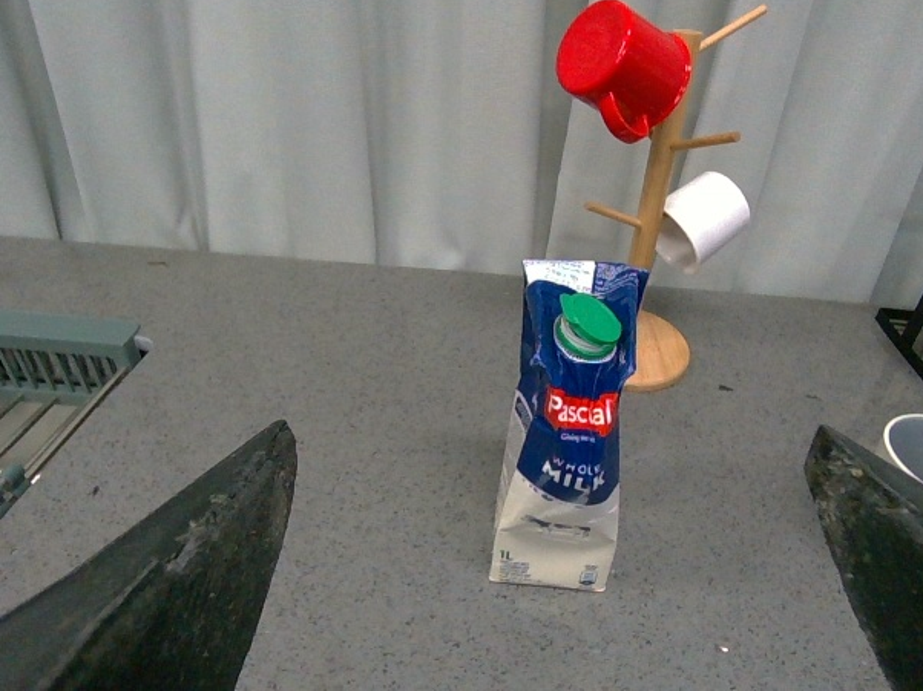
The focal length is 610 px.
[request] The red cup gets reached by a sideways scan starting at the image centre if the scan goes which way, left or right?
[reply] right
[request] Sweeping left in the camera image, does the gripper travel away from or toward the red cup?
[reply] away from
